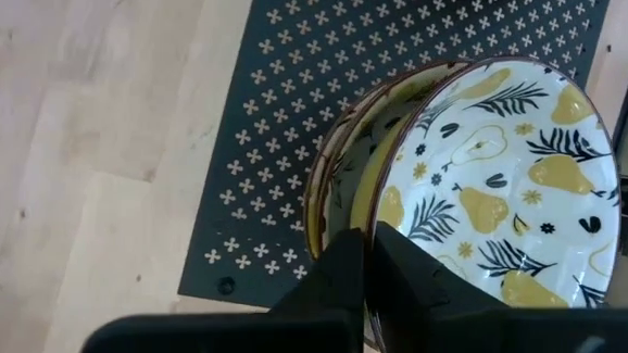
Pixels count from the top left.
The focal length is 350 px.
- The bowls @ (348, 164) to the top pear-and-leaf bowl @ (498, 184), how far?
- I'd say 73 mm.
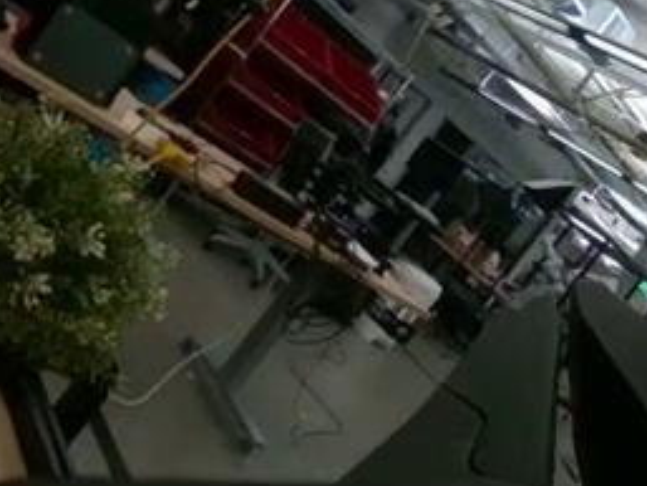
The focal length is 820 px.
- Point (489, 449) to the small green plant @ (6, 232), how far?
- I'd say 460 mm.
